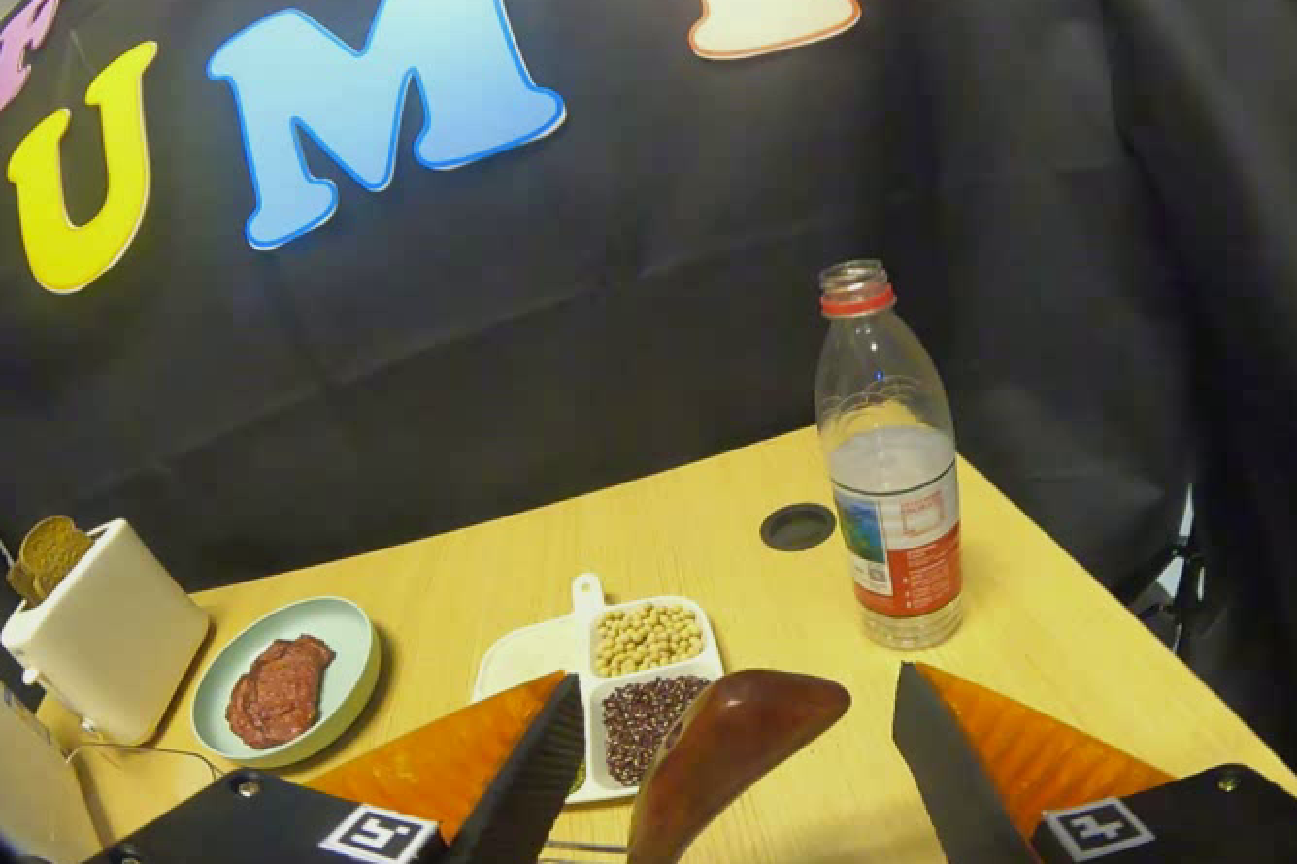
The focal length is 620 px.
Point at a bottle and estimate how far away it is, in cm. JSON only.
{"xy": [880, 412], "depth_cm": 23.7}
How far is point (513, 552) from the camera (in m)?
0.469
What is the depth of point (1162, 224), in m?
0.426
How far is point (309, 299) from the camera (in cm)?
48.3
